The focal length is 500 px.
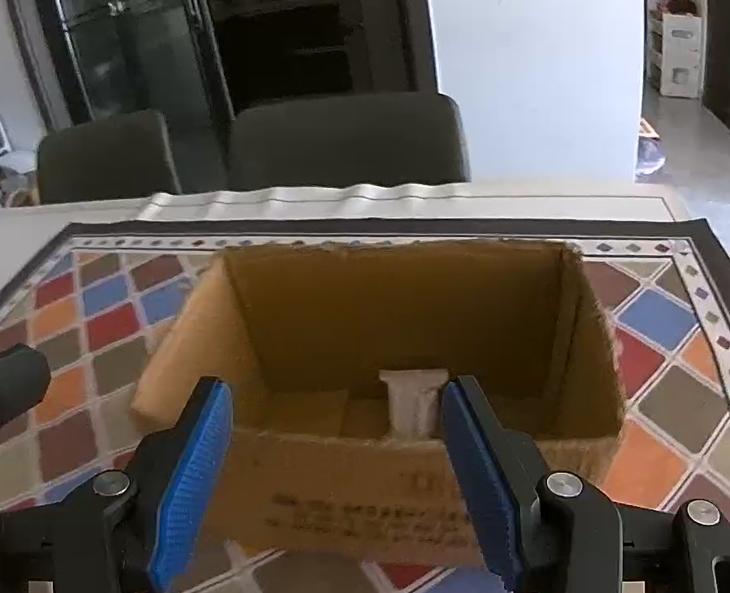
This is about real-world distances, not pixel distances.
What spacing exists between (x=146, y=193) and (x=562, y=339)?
83.4 cm

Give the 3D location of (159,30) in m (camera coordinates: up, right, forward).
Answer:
(0.915, -0.708, 1.455)

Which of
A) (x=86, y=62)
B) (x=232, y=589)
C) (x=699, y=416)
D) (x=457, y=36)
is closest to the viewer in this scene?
(x=232, y=589)

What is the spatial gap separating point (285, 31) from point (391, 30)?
172.1 cm

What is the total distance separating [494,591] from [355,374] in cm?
19.1

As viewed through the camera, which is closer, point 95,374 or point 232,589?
point 232,589

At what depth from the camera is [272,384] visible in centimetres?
40.1

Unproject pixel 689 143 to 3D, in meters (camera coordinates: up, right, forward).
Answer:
(0.796, 1.813, 2.256)

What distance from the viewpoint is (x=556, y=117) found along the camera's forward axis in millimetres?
1279

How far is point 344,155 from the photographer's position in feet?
2.35

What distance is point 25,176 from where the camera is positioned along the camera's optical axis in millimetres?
1656

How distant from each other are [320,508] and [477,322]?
0.16 metres

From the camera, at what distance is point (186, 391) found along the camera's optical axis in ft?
0.91

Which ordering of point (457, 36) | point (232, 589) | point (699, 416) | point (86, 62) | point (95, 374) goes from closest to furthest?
1. point (232, 589)
2. point (699, 416)
3. point (95, 374)
4. point (457, 36)
5. point (86, 62)

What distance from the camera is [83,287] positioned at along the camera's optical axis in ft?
1.96

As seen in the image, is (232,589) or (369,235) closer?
(232,589)

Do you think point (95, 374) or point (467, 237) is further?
point (467, 237)

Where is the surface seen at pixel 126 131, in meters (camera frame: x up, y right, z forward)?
(0.319, -0.468, 0.866)

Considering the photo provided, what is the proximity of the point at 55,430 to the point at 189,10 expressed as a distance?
1.45 metres

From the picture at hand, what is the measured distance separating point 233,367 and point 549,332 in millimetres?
220

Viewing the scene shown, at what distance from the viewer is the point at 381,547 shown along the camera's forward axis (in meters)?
0.27

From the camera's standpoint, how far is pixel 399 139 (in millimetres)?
694

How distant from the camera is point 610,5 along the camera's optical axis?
103.5cm
